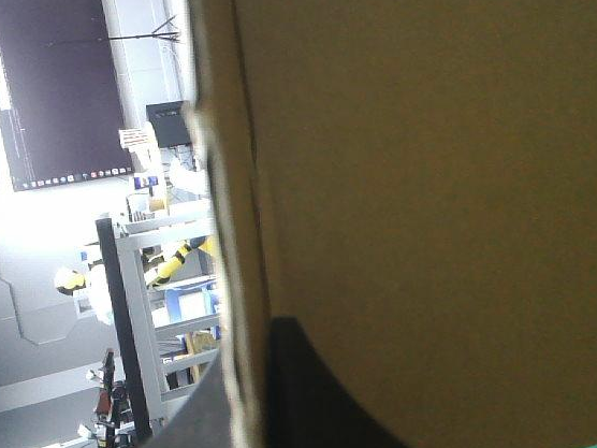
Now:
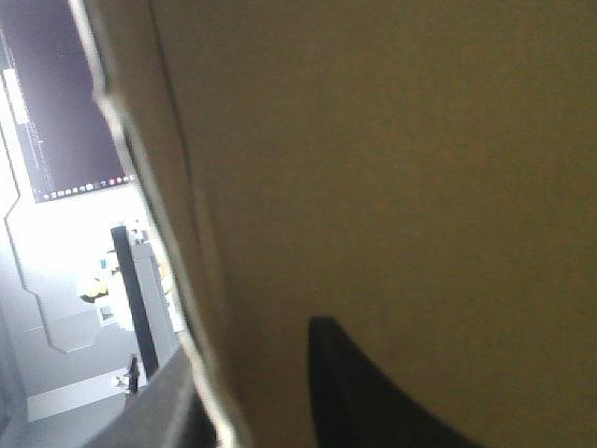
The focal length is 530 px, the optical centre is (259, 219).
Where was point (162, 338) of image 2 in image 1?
[143, 335]
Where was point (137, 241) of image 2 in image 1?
[122, 234]
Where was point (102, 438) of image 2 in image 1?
on the gripper
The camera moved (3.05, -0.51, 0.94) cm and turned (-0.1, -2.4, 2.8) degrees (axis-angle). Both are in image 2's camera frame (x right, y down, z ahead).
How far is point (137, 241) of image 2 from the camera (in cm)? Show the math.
In image 1: (122, 234)
Lens distortion: small
Without the rotation = (122, 234) rotated by (0.1, 2.4, -2.8) degrees = (146, 239)
Parallax in x = 146 - 137 = 9 px, too small to triangulate
Estimated depth ≈ 221.7 cm
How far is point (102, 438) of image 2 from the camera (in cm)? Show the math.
In image 1: it moves with the camera, so can't triangulate
Estimated depth ≈ 7.4 cm
